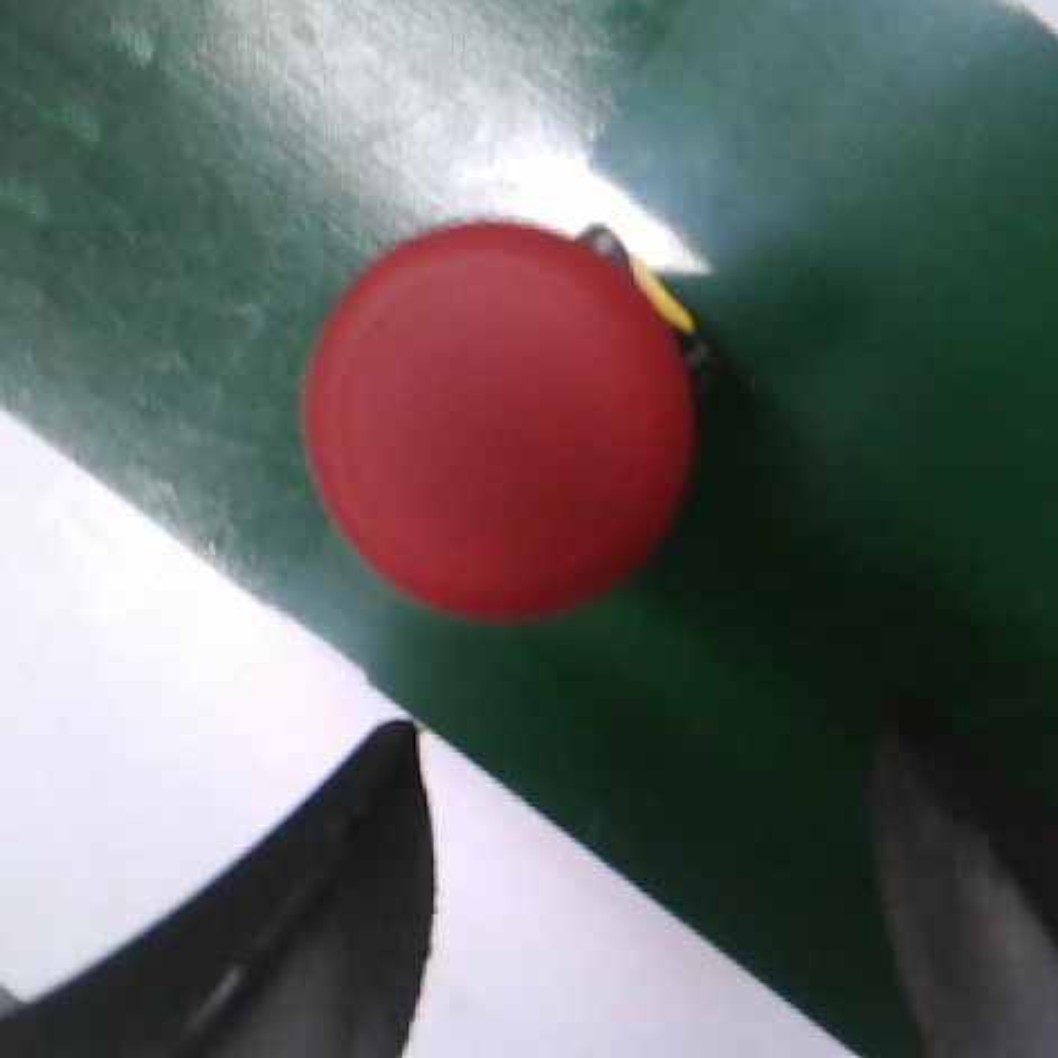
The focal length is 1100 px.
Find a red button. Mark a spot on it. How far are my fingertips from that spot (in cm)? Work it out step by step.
Where the fingertips would meet: pixel (668, 796), depth ≈ 11.7 cm
Red button: pixel (499, 389), depth ≈ 10.2 cm
Ahead = object depth − fingertip depth = 10.2 − 11.7 = -1.5 cm
Right of the fingertips ≈ -1.6 cm
Down from the fingertips ≈ -4.1 cm
Distance = √(ahead² + right² + down²) = √((-1.5)² + (-1.6)² + (-4.1)²) = 4.6 cm
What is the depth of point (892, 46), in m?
0.17
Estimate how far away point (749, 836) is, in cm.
18.9
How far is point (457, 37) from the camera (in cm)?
17.5
